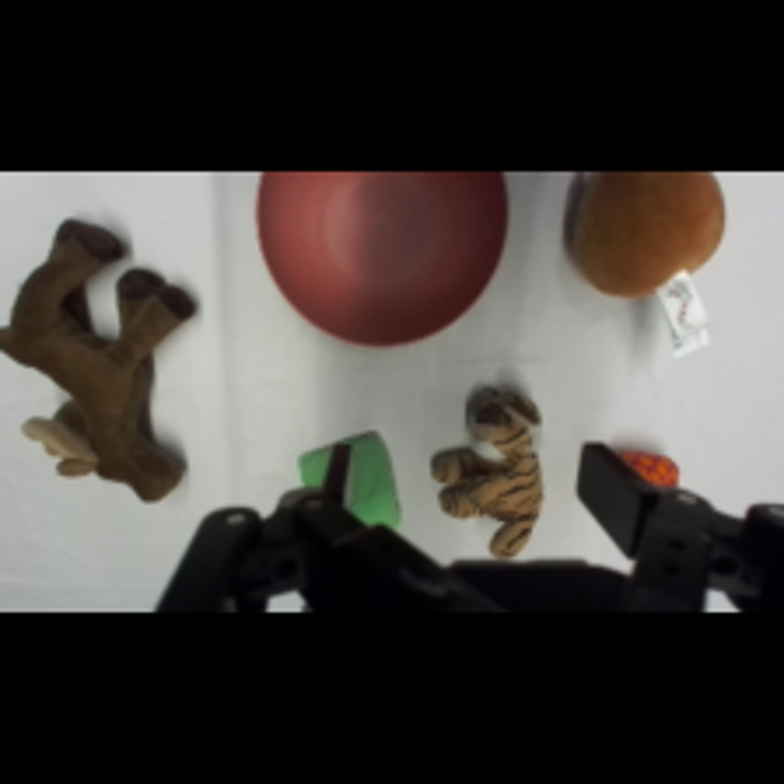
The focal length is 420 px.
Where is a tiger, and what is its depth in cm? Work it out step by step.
Pixel: (491, 470)
Opposite edges: (432, 470), (540, 470)
Apparent size = 540 - 432 = 108 px
Real size: about 9.7 cm
Depth = focal length * real size / apparent size = 420 * 9.7 / 108 = 37.7 cm
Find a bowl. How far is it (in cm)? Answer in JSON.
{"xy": [383, 250], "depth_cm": 35.3}
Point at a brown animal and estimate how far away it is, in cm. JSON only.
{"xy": [96, 358], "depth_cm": 33.6}
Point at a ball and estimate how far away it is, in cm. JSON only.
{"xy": [652, 467], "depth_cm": 37.0}
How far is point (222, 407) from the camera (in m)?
0.397
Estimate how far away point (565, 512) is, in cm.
43.5
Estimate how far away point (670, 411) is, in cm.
40.2
